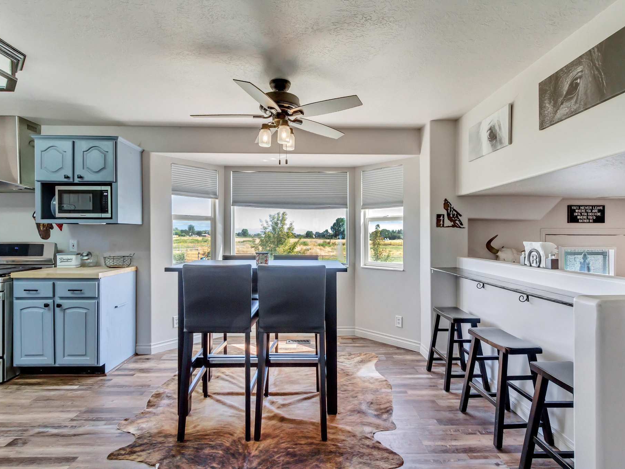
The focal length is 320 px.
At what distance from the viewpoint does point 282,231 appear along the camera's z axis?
4.41 meters

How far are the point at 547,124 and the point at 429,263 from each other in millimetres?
1688

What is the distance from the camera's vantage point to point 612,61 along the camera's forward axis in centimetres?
161

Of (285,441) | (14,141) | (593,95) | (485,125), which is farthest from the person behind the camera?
(14,141)

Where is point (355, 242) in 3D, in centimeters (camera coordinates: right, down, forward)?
(58, 10, 430)

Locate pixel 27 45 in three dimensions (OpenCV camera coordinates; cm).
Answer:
(-180, -119, 206)

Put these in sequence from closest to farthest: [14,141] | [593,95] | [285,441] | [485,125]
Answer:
[593,95] < [285,441] < [485,125] < [14,141]

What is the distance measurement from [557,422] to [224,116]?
299cm

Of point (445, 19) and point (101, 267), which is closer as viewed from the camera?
point (445, 19)

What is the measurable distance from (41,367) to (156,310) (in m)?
1.07

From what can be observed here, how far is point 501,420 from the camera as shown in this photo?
196 centimetres

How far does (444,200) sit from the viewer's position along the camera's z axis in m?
3.36

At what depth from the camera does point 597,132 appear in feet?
5.64

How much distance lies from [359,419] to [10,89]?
340 cm

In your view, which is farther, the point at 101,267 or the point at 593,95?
the point at 101,267

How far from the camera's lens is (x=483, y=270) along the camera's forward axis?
286 cm

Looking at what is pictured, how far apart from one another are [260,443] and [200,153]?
2933 mm

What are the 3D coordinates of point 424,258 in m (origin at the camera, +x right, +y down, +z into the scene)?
(1.23, 0.27, 3.54)

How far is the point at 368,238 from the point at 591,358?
3.17m

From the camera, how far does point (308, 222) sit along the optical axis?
4418mm

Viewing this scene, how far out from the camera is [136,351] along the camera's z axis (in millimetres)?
3628

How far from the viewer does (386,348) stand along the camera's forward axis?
12.4ft

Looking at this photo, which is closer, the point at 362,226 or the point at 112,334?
the point at 112,334
